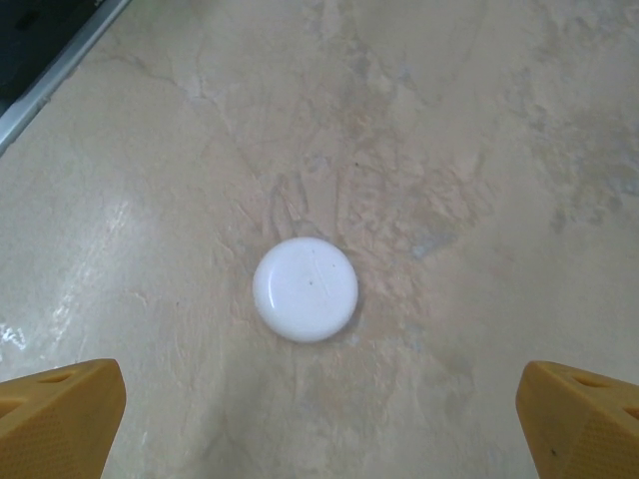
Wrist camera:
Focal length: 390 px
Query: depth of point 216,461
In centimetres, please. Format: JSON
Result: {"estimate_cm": 16.4}
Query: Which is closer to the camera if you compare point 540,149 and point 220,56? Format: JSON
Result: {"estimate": "point 220,56"}
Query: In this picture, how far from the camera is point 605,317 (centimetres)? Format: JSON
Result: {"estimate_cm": 23.6}
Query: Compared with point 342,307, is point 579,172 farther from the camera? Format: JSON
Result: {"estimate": true}
